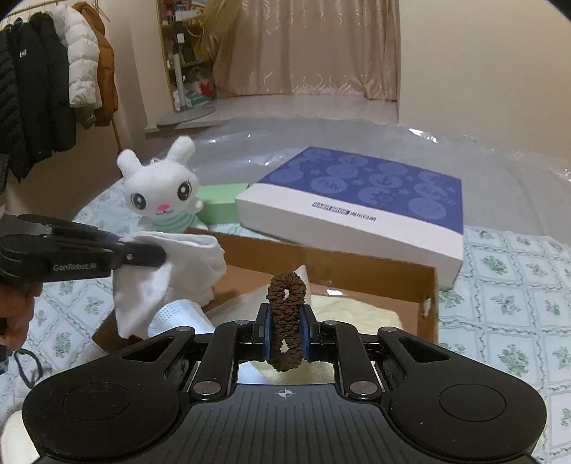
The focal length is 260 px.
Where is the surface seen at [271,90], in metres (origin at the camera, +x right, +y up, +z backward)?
(-0.097, 1.156, -1.731)

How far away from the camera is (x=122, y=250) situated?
173 millimetres

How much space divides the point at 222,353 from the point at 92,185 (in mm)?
1648

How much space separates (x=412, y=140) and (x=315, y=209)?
0.60 metres

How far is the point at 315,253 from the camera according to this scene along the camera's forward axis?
0.31 m

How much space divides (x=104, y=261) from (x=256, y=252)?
0.22m

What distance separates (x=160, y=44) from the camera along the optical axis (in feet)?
4.00

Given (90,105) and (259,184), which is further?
(90,105)

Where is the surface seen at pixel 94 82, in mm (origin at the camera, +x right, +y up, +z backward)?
(-747, 648, -701)

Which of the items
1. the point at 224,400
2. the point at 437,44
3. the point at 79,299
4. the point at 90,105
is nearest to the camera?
the point at 224,400

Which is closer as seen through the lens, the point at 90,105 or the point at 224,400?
the point at 224,400

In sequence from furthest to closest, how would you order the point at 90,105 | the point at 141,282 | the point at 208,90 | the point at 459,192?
the point at 208,90
the point at 90,105
the point at 459,192
the point at 141,282

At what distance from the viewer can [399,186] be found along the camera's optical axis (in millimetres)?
418

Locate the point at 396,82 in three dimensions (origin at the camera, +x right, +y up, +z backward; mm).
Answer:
(695, 1015, -1318)

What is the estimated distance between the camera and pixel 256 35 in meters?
1.47

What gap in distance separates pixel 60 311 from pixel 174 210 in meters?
0.28

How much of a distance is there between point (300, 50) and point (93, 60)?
131.8 centimetres

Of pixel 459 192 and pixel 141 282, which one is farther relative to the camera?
pixel 459 192

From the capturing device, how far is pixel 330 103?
1.34 meters

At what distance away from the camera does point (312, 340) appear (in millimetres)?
91

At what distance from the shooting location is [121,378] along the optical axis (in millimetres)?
53

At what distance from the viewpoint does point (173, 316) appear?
0.641ft

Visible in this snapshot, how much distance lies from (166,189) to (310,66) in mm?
1662
